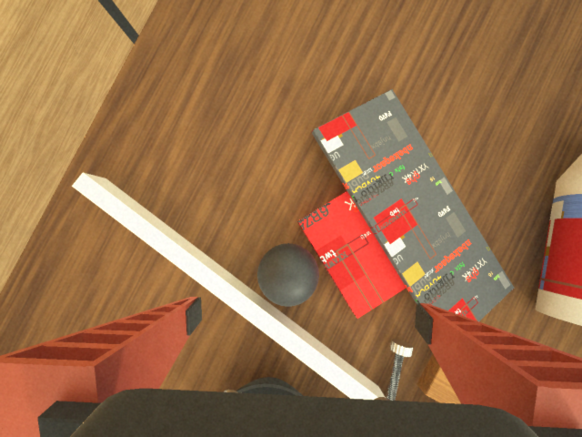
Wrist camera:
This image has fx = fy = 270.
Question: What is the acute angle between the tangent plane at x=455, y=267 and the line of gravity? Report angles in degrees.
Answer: 76°

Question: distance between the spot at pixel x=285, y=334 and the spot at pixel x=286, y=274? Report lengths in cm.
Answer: 4 centimetres

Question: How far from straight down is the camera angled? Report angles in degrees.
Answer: 2°

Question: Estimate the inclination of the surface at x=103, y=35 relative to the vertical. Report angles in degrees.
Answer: 0°

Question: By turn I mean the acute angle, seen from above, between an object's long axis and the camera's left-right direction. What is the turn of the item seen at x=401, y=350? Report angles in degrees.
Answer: 77°

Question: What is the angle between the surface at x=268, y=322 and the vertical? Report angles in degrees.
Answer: 89°

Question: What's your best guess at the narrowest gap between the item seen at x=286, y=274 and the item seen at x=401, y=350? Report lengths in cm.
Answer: 7 centimetres

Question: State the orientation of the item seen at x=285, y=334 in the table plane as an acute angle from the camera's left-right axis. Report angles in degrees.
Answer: 37°

